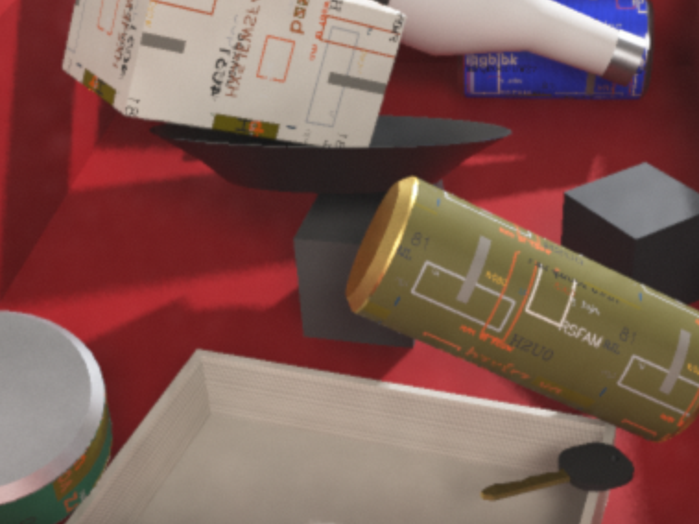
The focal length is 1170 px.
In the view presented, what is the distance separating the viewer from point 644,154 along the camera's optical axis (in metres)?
0.701

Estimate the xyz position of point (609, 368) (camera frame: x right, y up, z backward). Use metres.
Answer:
(0.092, -0.037, -0.407)

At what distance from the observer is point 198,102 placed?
20.26 inches

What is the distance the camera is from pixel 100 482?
0.434 meters

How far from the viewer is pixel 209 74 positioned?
512mm

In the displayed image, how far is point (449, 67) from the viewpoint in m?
0.820

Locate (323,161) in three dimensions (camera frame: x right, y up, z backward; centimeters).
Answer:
(-1.0, 4.0, -47.0)

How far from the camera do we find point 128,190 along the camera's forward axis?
694mm

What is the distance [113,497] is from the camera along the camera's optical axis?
1.444ft

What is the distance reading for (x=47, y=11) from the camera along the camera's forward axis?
0.667 m

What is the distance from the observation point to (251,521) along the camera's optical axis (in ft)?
1.498

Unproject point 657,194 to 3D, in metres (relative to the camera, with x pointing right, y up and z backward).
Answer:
(0.148, 0.033, -0.555)
